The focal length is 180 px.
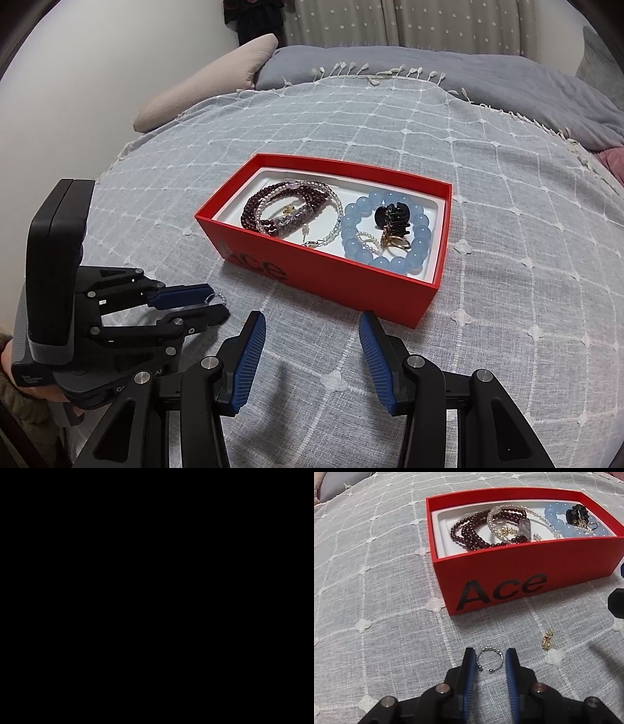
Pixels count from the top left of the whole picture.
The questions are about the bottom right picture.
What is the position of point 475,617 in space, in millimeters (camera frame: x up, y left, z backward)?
(-15, -5, -138)

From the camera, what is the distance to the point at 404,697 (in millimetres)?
106

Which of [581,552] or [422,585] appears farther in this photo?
[422,585]

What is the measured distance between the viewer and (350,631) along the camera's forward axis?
13.9cm

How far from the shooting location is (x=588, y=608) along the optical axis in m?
0.132

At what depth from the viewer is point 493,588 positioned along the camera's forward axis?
0.408 feet

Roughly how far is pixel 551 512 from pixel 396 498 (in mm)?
290

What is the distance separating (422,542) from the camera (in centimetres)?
19.7

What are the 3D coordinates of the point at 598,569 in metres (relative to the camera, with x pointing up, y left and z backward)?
(0.030, -0.120, -0.136)

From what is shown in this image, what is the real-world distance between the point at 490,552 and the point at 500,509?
0.072 m

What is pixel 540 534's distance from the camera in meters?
0.136

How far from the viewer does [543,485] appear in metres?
0.294

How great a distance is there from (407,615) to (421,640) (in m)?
0.027

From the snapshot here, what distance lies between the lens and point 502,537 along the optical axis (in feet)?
0.386

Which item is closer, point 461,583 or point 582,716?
point 582,716

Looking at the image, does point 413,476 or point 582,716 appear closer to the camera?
point 582,716

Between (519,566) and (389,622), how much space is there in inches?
4.37
